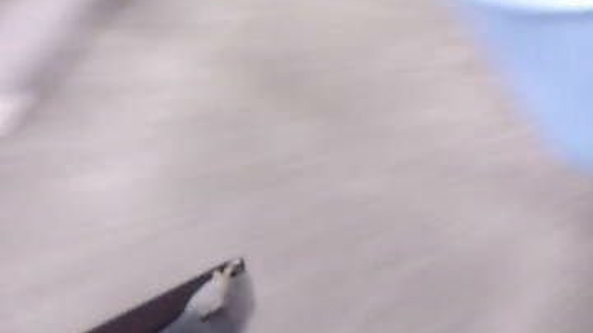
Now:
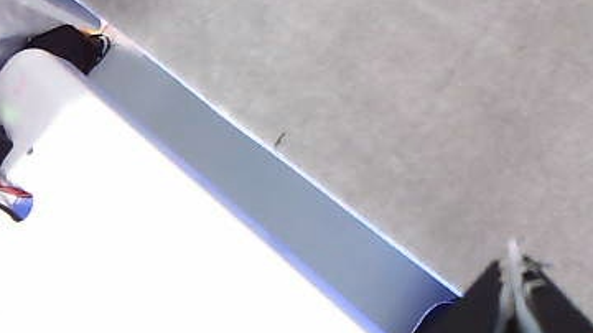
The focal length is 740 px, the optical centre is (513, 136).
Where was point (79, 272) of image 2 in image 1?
out of view
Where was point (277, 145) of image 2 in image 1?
out of view
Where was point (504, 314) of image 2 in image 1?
on the gripper
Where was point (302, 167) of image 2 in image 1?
out of view
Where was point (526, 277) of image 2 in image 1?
on the gripper
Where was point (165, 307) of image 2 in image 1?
out of view
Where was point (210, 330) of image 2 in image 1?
out of view
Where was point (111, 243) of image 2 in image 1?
out of view
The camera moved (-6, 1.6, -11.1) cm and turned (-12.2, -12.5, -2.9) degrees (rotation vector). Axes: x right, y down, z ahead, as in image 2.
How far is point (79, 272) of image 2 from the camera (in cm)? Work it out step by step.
Match in image 1: out of view, so can't triangulate
Depth ≈ 43.8 cm
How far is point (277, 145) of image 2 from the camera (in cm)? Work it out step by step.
Match in image 1: out of view, so can't triangulate
Depth ≈ 42.0 cm
